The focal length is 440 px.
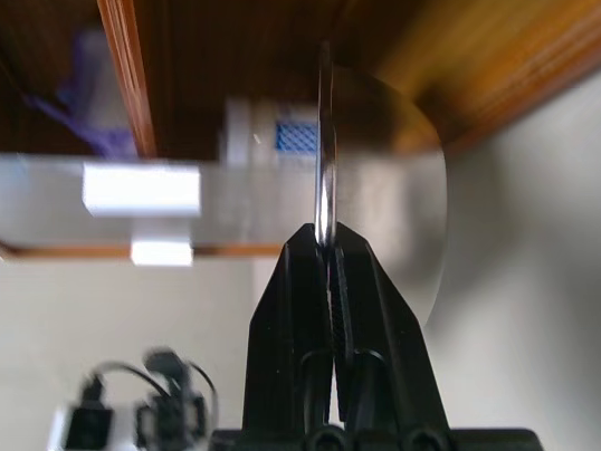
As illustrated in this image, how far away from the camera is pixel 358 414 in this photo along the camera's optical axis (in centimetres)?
7.3

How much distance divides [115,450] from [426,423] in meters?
0.388

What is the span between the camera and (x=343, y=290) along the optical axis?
0.082 metres

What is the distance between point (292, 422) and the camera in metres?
0.064

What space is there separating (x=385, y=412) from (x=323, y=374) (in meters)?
0.011

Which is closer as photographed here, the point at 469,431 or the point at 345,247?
the point at 469,431

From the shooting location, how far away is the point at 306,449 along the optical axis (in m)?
0.059

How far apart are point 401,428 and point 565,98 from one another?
0.166 meters

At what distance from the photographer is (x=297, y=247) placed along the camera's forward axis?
93mm

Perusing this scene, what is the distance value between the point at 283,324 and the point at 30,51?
0.510 m

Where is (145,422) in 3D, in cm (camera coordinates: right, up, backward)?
(-13.5, -17.2, -38.3)

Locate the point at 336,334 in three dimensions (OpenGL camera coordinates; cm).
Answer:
(0.6, -1.9, -7.7)

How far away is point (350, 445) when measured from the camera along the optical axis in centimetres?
5.9

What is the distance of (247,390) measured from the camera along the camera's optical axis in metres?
0.068

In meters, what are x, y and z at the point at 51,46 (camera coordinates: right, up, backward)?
(-0.259, 0.187, -0.442)

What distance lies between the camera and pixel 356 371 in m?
0.073

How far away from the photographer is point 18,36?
1.408 ft

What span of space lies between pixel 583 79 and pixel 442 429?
0.535 feet

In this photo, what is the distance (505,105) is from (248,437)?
0.625 feet
